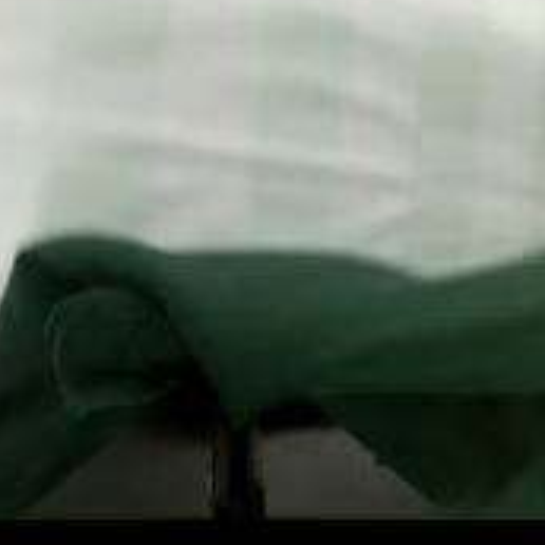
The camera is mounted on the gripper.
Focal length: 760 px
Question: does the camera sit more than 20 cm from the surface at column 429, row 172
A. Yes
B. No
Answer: A

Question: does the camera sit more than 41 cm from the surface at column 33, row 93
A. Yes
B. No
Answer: B

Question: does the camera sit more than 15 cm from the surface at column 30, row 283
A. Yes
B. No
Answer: A

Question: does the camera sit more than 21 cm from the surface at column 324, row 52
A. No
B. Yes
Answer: B

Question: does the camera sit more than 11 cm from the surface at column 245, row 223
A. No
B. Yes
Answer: B

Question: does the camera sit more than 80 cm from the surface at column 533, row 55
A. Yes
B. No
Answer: B

